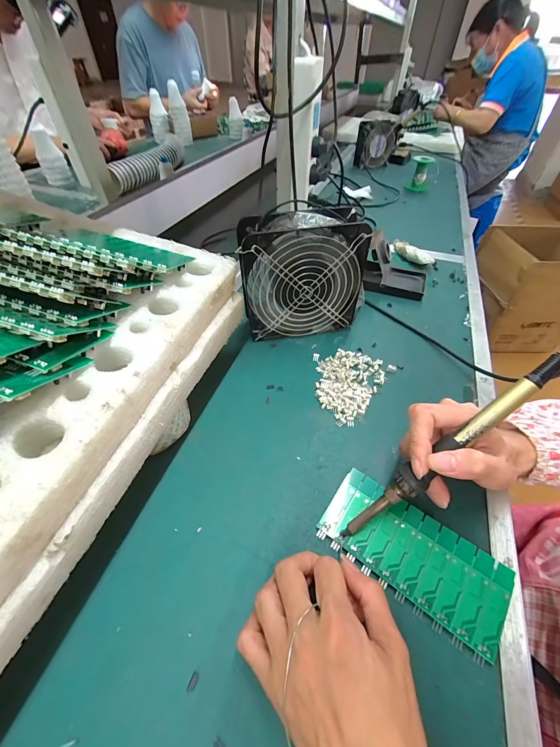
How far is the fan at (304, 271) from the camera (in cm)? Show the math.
Edge pixels: (309, 202), (309, 335)
Real size parallel to the image plane: about 17.4 cm
Apparent size = 335 - 202 = 133 px
Focal length: about 290 px
Distance from the camera = focal length * real size / apparent size = 290 * 17.4 / 133 = 37.9 cm
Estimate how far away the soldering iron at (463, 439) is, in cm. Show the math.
Edge pixels: (343, 537), (558, 352)
Real size parallel to the image plane: about 20.7 cm
Apparent size = sqrt((558 - 343)^2 + (537 - 352)^2) = 284 px
Distance from the camera = focal length * real size / apparent size = 290 * 20.7 / 284 = 21.1 cm
